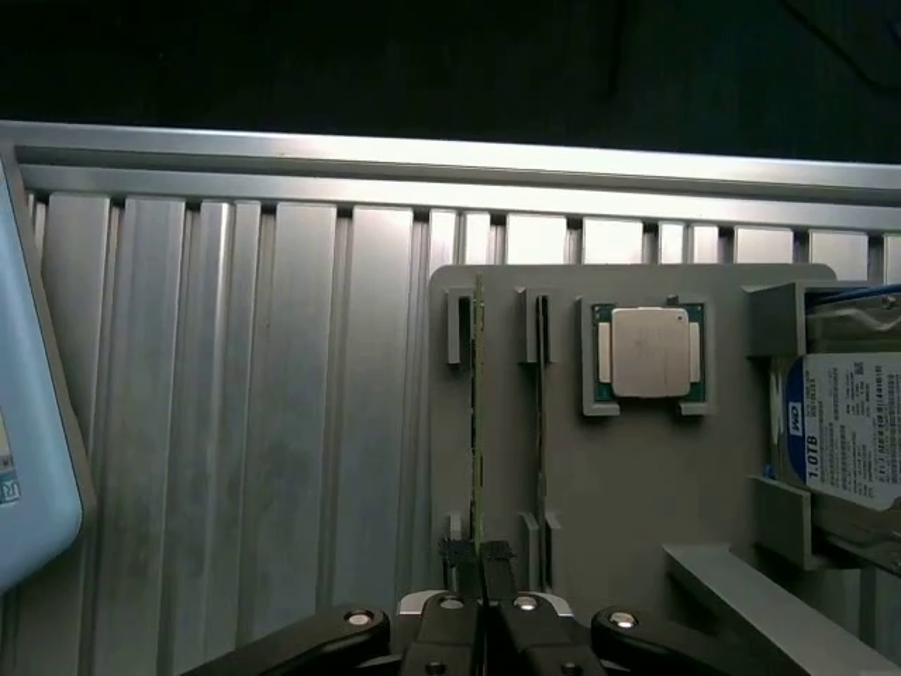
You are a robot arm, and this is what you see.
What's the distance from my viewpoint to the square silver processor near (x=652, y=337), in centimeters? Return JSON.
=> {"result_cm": 26.5}
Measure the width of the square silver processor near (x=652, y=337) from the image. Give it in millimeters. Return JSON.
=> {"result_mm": 38}
